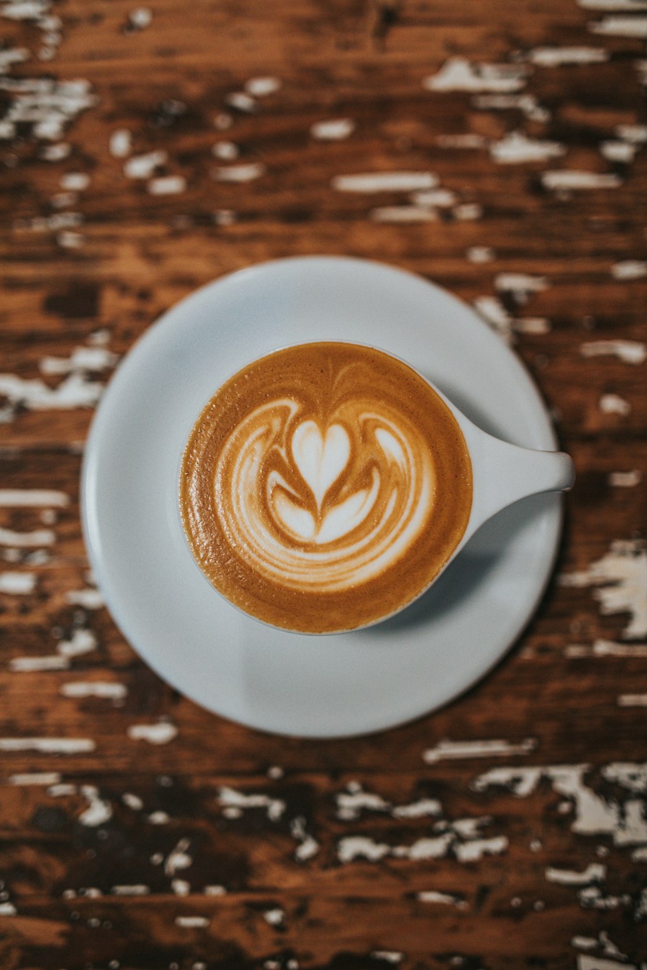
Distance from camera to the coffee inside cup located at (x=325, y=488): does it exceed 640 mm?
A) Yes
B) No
B) No
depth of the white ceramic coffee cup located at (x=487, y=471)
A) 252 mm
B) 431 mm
A) 252 mm
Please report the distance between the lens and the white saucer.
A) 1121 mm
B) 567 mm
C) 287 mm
C) 287 mm
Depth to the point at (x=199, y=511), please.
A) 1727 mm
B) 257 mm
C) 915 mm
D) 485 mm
B) 257 mm
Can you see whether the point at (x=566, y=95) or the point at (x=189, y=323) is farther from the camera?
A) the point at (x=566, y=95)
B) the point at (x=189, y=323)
A) the point at (x=566, y=95)
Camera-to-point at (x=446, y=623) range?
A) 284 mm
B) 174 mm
A) 284 mm
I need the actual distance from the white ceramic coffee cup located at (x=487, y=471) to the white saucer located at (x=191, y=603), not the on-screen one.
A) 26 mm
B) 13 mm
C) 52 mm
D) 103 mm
D) 103 mm
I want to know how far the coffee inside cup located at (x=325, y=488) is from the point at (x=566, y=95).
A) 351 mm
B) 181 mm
B) 181 mm
